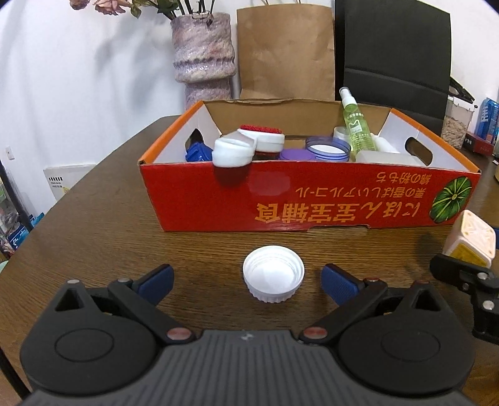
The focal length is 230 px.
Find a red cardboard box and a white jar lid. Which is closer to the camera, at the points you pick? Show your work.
Red cardboard box: pixel (264, 195), depth: about 17.3 cm
White jar lid: pixel (273, 269), depth: about 15.0 cm
Compare the depths: 15.0 < 17.3
Closer: white jar lid
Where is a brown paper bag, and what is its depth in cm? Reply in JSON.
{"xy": [286, 42], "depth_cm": 38.1}
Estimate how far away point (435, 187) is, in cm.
15.9
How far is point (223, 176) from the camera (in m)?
0.16
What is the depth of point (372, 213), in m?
0.18
